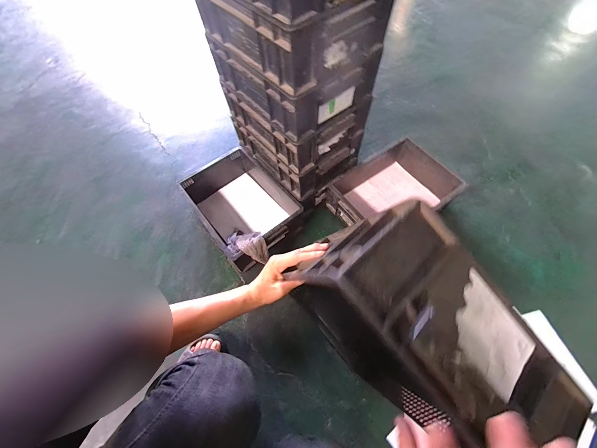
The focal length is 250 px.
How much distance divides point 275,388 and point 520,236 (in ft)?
2.707

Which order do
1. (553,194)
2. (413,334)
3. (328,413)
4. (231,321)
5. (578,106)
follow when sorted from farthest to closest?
(578,106) → (553,194) → (231,321) → (328,413) → (413,334)

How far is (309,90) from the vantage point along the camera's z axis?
467mm

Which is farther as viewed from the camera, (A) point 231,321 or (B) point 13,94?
(B) point 13,94

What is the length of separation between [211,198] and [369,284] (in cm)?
80.3

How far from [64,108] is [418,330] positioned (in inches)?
67.23

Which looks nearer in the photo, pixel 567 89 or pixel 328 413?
pixel 328 413

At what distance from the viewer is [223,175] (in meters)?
0.881

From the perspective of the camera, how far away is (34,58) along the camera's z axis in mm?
1521

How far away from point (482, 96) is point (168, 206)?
144.9 cm

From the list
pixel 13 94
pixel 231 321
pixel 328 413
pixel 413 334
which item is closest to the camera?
pixel 413 334

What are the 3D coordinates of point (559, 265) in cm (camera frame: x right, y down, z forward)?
(74.5, 11.9, 72.4)

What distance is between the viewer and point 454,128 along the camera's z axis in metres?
1.050

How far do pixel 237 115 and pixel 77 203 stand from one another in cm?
69.7

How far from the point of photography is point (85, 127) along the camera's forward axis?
1.129m

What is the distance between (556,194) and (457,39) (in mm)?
1111

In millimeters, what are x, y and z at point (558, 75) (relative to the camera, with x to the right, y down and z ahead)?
(1287, -737, 1255)

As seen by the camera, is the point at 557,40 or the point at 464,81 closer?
the point at 464,81

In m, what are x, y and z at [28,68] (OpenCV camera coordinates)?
(-1.569, -0.903, 1.477)

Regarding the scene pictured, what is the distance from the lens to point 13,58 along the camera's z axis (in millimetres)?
1528

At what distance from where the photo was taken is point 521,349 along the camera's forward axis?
0.220 m

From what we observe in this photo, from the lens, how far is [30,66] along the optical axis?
150.1cm

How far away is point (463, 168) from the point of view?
3.038 feet
